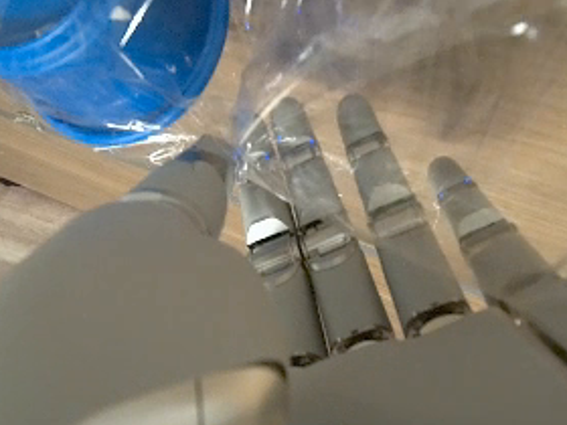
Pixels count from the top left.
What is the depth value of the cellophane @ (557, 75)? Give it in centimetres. Roughly 15.3 centimetres.
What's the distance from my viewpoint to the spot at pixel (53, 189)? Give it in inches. Around 25.0 inches.
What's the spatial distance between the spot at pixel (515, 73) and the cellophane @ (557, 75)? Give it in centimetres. 1.3 centimetres
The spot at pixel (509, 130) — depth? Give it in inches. About 7.2 inches from the camera.
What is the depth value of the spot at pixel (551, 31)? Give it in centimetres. The spot at pixel (551, 31) sits about 13.9 centimetres away.
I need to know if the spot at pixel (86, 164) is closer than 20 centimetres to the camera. no
